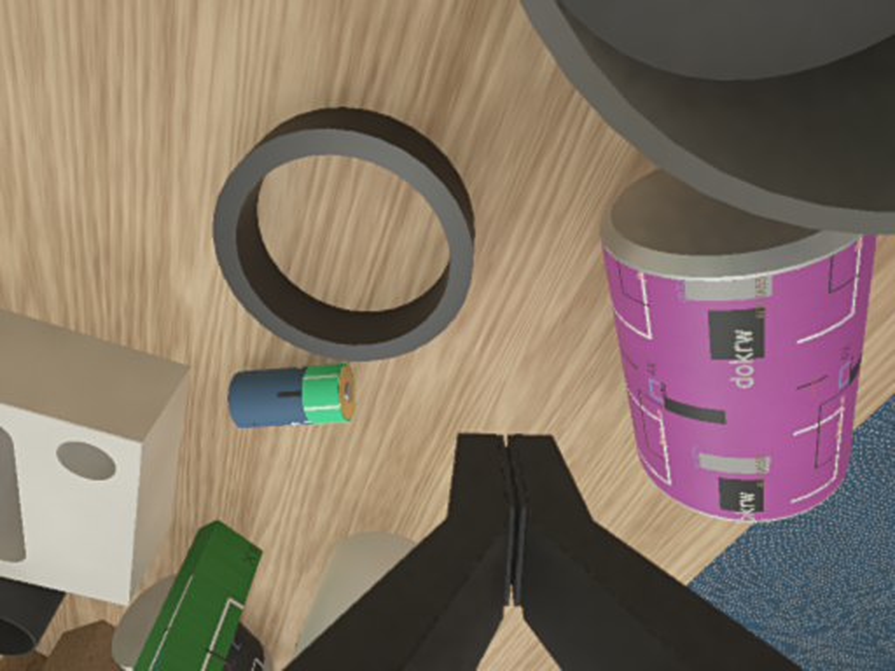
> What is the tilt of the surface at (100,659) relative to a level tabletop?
90 deg.
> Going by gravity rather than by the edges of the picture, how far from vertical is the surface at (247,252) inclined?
1 deg.
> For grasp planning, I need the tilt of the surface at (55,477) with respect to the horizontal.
0 deg.
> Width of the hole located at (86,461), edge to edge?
2.4 centimeters.
